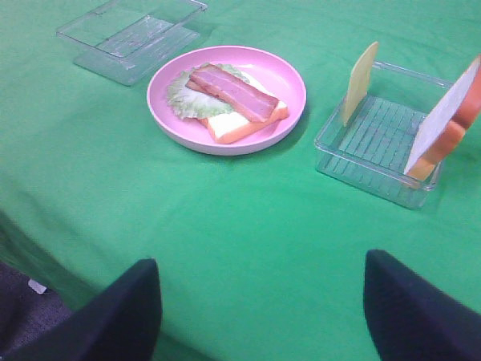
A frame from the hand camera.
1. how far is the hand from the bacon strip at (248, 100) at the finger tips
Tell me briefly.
Around 40.2 centimetres, I'd say.
